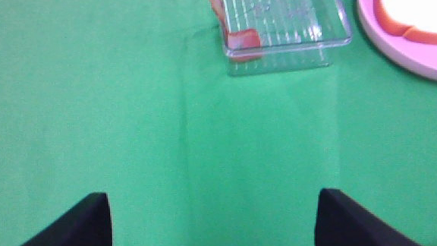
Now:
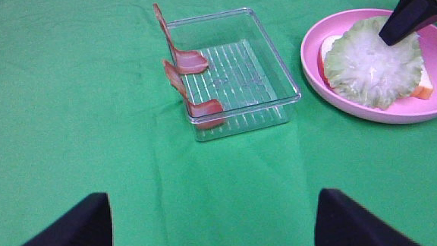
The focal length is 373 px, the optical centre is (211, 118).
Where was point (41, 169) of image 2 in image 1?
[65, 83]
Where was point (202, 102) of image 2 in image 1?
[239, 30]
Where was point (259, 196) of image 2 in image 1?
[287, 143]
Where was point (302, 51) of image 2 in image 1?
out of view
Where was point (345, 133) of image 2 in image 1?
[390, 86]
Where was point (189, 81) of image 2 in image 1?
[227, 3]
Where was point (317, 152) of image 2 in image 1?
[355, 103]
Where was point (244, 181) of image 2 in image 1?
[273, 125]
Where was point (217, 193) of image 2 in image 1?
[243, 133]
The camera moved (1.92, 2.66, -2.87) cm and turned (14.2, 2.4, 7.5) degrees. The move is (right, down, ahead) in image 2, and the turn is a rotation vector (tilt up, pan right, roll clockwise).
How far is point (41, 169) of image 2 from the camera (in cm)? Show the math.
Match in image 1: (65, 83)
Lens distortion: small
Corrected for the turn = (65, 83) rotated by (-14.2, -2.4, -7.5) degrees = (47, 197)
Disparity in y = 197 - 169 = 28 px
Pixels from centre = 197 - 118 = 79 px
Depth = (focal length * move down - pixels from centre * move ahead) / disparity = (373 * 2.66 - 79 * (-2.87)) / 28 = (992.18 - (-226.73)) / 28 = 1218.91 / 28 = 43.5 cm
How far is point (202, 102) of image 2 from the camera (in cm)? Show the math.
Match in image 1: (239, 30)
Lens distortion: small
Corrected for the turn = (239, 30) rotated by (-14.2, -2.4, -7.5) degrees = (217, 122)
Disparity in y = 122 - 102 = 20 px
Pixels from centre = 122 - 118 = 4 px
Depth = (focal length * move down - pixels from centre * move ahead) / disparity = (373 * 2.66 - 4 * (-2.87)) / 20 = (992.18 - (-11.48)) / 20 = 1003.66 / 20 = 50.2 cm
